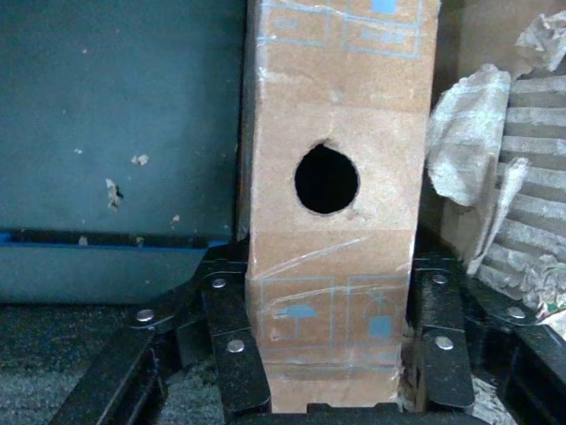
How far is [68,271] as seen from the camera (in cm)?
25.4

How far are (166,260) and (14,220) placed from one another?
96mm

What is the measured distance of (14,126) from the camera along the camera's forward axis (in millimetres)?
245

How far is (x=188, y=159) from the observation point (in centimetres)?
26.2

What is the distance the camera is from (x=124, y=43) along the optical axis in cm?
24.1

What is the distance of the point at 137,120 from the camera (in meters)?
0.253

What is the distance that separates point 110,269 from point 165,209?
0.050 metres

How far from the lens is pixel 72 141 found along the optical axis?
0.824 ft

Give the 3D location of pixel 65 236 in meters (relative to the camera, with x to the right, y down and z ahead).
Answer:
(-0.138, 0.016, 0.265)

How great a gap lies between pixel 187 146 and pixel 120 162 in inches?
1.66

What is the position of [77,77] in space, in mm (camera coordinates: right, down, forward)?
(-119, -78, 243)

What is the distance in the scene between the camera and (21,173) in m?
0.253

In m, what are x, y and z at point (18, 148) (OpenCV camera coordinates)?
(-0.156, -0.038, 0.249)

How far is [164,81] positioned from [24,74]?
7.6 centimetres

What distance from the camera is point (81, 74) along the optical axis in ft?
0.797

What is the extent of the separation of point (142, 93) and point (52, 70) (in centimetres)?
5.0

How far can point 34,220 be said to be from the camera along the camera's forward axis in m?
0.261

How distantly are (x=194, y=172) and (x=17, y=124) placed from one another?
0.103 metres
